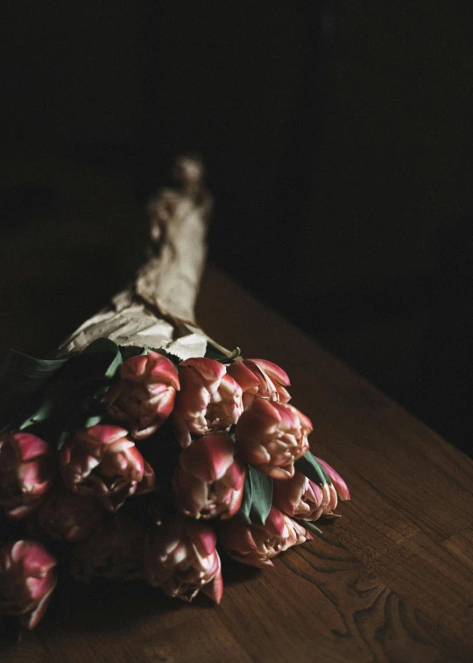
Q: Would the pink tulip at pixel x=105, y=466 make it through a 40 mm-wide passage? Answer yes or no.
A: No.
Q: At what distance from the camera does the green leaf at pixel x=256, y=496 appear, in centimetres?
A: Approx. 64.8 cm.
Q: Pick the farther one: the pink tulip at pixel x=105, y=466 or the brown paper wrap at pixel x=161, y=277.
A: The brown paper wrap.
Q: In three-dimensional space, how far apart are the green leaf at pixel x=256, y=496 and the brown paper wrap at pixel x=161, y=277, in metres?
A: Approx. 0.428 m.
